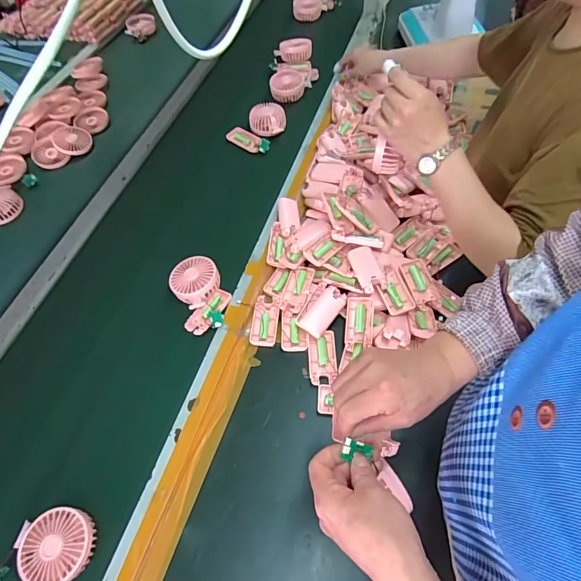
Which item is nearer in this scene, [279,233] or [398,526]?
[398,526]

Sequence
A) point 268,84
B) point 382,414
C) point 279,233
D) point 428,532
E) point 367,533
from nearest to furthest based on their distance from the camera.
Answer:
point 367,533 < point 382,414 < point 428,532 < point 279,233 < point 268,84

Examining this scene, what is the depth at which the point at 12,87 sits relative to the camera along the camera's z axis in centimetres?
123.4

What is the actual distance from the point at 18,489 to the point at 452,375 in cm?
73.9

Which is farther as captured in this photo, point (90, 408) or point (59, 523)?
point (90, 408)

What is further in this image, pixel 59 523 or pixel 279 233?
pixel 279 233

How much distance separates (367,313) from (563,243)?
348 mm

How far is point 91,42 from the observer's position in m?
1.300

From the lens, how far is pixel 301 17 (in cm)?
130.4

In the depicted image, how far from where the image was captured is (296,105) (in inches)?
41.78

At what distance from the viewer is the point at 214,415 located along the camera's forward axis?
62.5 centimetres

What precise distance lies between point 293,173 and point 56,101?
695 mm

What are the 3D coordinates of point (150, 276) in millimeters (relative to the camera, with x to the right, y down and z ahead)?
(-360, -35, 1011)

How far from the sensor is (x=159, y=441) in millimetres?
836

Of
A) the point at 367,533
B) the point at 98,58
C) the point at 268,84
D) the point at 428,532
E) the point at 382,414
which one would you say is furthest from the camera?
the point at 98,58

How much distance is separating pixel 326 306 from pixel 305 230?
0.178 m

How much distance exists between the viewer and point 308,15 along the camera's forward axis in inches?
51.56

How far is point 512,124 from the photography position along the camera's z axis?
647 mm

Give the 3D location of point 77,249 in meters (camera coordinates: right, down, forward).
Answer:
(-0.451, -0.087, 0.833)

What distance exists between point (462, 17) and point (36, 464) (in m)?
1.503

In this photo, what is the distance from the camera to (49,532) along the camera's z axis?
0.525 meters

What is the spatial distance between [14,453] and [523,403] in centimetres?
79.9

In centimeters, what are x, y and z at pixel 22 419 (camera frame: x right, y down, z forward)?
(-49.1, 23.5, 71.9)
